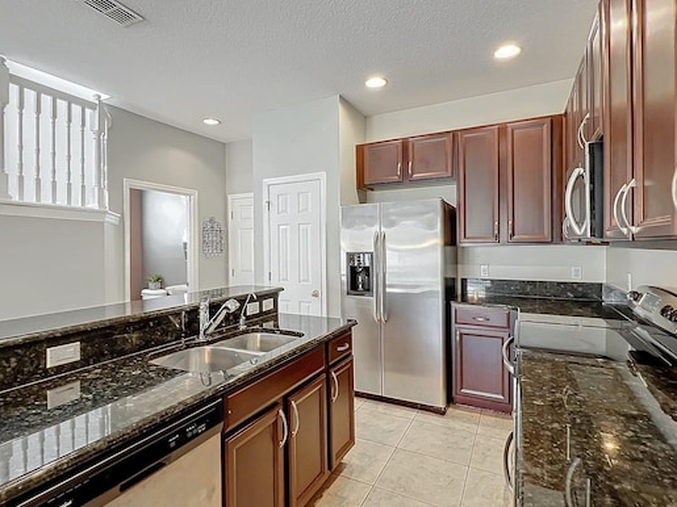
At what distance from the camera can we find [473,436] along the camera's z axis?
3.03m

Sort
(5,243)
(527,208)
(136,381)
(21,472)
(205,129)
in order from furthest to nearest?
1. (205,129)
2. (527,208)
3. (5,243)
4. (136,381)
5. (21,472)

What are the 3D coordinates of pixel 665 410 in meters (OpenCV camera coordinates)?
(1.02, 0.49, 1.28)

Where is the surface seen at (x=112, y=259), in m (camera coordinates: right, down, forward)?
(-2.40, 0.06, 3.90)

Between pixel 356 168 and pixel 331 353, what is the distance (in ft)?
7.82

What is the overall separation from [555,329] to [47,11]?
381cm

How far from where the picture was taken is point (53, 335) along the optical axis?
1397mm

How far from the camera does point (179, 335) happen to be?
6.47 feet

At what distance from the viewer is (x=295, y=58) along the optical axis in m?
3.02

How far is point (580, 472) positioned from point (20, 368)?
1734 millimetres

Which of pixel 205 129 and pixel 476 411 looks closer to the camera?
pixel 476 411

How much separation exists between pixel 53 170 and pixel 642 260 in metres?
4.38

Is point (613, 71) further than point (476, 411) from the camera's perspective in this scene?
No

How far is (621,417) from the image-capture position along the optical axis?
1.23 metres

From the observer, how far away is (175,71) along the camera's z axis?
3.18 m

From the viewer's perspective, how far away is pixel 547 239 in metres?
3.38

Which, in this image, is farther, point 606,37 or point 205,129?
point 205,129

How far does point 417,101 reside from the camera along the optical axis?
399 cm

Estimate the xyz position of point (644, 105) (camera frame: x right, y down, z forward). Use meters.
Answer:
(0.90, -0.44, 1.20)

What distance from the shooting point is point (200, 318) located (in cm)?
202

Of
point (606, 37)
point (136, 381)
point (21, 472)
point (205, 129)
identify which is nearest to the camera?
point (21, 472)

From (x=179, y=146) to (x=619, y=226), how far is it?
4.71m

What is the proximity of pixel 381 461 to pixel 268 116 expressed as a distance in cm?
349
